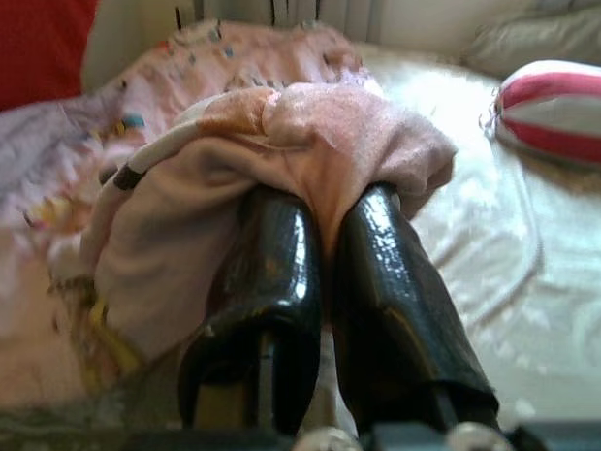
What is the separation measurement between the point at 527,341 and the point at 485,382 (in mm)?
543

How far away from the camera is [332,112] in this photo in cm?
7.8

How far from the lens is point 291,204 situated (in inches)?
2.58

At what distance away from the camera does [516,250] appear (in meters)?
0.660

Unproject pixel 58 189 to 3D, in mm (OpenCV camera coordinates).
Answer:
(-340, -50, 544)

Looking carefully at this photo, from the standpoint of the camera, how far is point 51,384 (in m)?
0.418

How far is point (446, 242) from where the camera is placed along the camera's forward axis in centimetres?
64.9

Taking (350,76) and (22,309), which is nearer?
(22,309)

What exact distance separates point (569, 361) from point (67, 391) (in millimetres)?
610

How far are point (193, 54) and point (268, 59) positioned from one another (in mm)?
206

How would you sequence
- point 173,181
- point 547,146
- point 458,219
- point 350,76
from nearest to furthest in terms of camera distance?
point 173,181
point 458,219
point 547,146
point 350,76

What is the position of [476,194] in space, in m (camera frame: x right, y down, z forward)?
(0.353, -0.062, 0.777)

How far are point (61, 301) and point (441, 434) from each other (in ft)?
1.572

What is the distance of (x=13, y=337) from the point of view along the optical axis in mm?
424

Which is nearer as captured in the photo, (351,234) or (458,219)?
(351,234)

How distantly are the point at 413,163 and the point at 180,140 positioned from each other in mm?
54

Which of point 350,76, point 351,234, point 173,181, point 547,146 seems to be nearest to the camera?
point 351,234

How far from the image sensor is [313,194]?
0.070 metres

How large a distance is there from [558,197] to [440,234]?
345mm

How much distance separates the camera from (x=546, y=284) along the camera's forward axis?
23.96 inches

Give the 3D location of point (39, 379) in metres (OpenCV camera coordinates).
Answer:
(-0.282, 0.166, 0.419)

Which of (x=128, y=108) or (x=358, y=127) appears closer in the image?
(x=358, y=127)

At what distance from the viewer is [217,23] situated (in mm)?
1204
